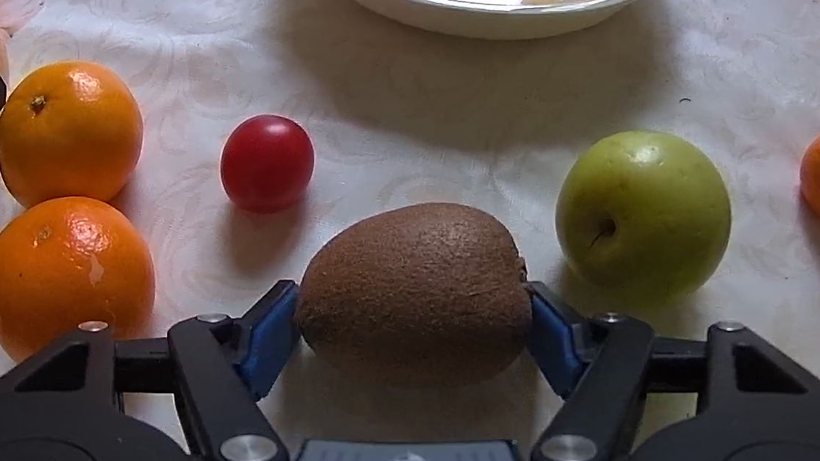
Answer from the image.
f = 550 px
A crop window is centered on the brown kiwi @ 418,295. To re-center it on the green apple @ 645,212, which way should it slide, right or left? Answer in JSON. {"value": "right"}
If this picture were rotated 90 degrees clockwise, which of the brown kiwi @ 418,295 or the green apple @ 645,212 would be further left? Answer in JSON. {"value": "the brown kiwi"}
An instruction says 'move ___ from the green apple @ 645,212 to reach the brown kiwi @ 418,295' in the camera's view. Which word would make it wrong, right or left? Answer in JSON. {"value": "right"}
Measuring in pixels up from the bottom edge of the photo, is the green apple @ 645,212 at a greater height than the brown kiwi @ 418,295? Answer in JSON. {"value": "yes"}
